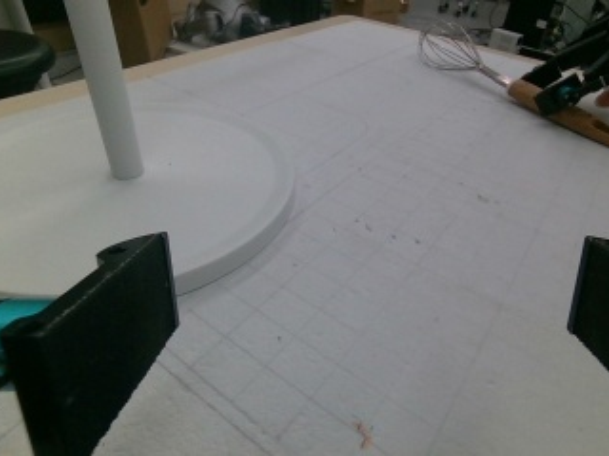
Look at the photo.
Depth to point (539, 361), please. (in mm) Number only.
178
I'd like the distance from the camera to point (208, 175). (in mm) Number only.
267
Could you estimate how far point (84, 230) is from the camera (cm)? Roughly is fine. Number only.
22
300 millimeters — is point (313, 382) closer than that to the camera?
Yep
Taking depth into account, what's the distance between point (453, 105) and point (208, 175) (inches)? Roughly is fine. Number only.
11
